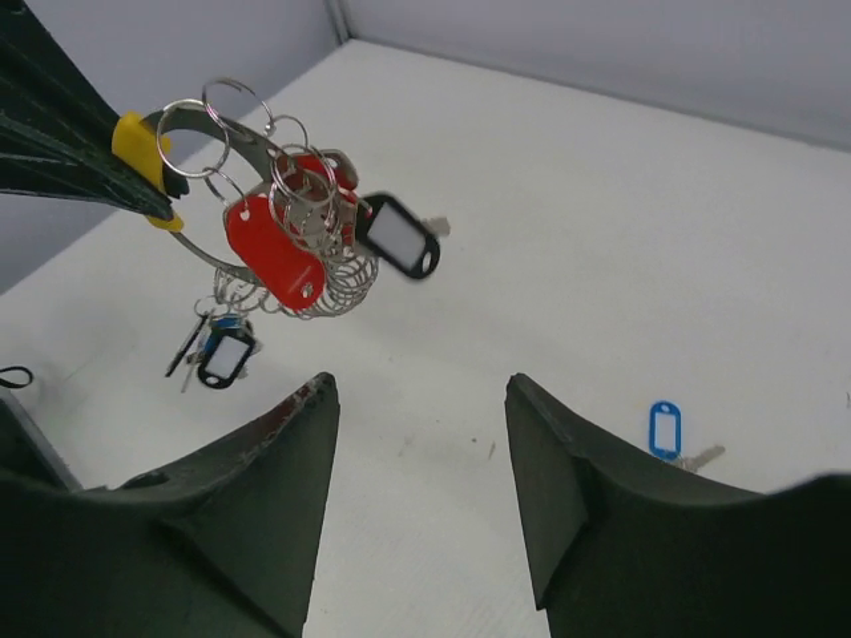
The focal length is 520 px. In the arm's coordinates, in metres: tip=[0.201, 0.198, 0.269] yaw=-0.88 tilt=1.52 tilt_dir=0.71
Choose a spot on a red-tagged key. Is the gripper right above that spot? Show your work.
Red-tagged key: at (287, 271)
Spot straight below the gripper: (494, 568)
Error right in the picture ≈ -0.049 m
Error up in the picture ≈ 0.048 m
Picture right, in the arm's axes = (cos(yaw), sin(yaw)) = (cos(-0.88), sin(-0.88)) = (0.637, -0.771)
Picture up, in the arm's axes = (-sin(yaw), cos(yaw)) = (0.771, 0.637)
Move = error right * picture right + error up * picture up = -0.049 * (0.637, -0.771) + 0.048 * (0.771, 0.637) = (0.006, 0.068) m
Target = tip + move = (0.201, 0.198) + (0.006, 0.068) = (0.207, 0.266) m
Distance to move = sqrt(0.006^2 + 0.068^2) = 0.068 m
Lined up (within 0.02 m)? 0.068 >= 0.02, so no
